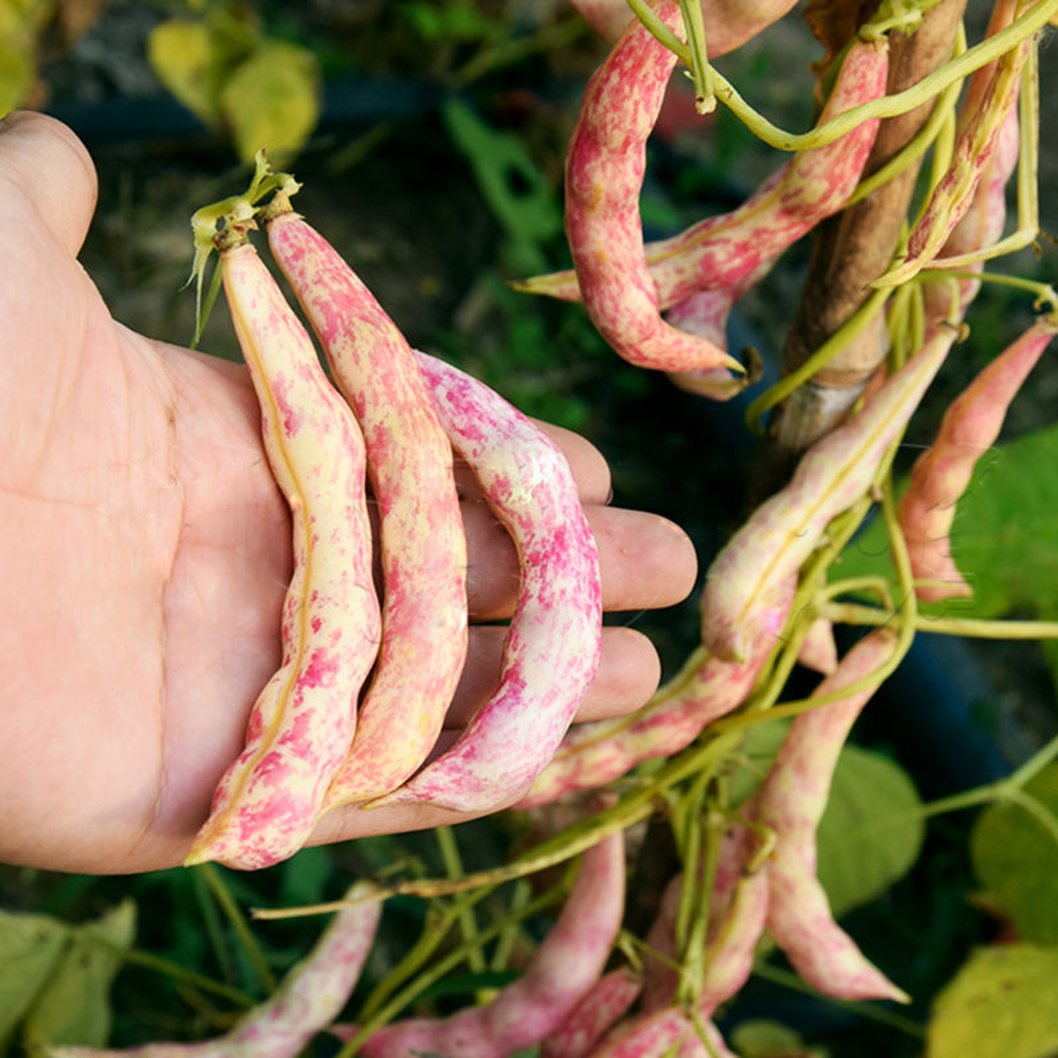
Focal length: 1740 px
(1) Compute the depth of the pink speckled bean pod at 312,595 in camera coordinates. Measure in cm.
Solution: Around 30.8 centimetres
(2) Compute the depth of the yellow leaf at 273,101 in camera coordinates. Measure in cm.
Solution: Around 60.6 centimetres
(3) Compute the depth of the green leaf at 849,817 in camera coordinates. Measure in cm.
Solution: Around 44.3 centimetres
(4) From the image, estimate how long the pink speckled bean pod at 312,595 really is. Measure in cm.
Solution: Around 10.6 centimetres
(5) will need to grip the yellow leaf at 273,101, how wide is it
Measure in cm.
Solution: Around 4.3 centimetres
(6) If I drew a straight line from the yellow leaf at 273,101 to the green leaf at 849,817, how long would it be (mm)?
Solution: Around 324 millimetres
